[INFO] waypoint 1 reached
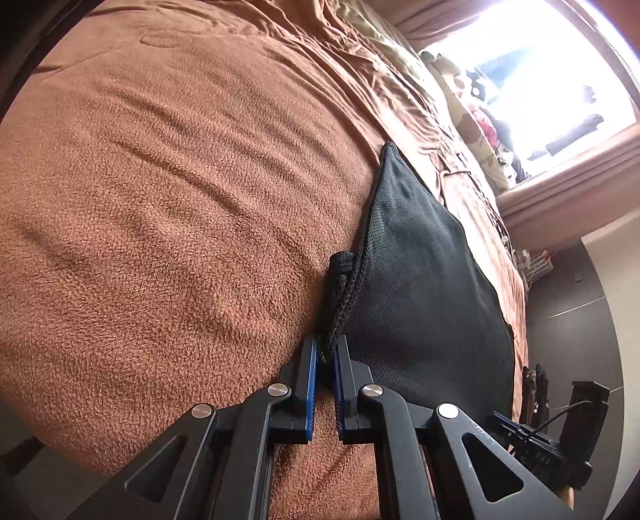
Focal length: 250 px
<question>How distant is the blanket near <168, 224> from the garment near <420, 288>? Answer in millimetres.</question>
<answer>177</answer>
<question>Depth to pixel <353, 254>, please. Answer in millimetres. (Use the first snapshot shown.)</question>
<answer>149</answer>
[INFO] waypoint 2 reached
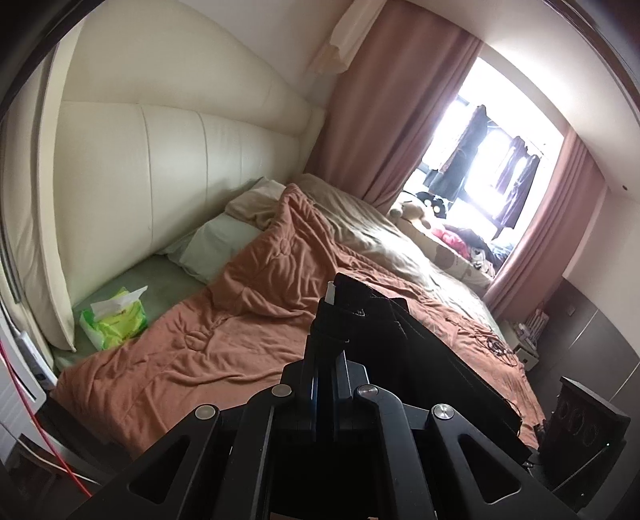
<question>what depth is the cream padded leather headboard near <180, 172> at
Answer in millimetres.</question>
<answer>473</answer>
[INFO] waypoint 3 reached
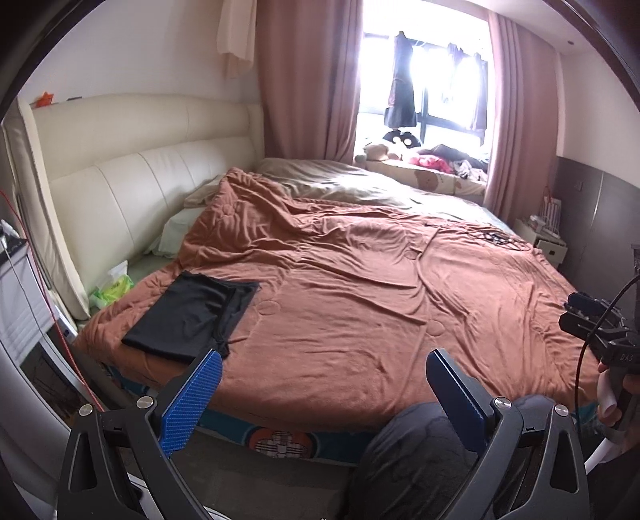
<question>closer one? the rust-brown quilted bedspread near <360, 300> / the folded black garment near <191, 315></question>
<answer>folded black garment</answer>
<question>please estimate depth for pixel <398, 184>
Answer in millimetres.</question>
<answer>1415</answer>
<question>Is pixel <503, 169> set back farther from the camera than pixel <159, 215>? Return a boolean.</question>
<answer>true</answer>
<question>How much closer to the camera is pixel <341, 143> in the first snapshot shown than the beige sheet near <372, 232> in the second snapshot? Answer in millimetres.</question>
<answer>1070</answer>
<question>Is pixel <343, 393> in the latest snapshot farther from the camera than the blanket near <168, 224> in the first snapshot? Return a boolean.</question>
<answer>true</answer>
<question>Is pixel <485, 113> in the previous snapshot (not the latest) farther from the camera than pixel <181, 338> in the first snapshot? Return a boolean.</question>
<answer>true</answer>
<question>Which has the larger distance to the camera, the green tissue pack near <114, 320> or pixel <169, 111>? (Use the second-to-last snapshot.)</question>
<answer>pixel <169, 111></answer>
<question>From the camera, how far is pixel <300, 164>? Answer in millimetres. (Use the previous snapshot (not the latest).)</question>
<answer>1437</answer>
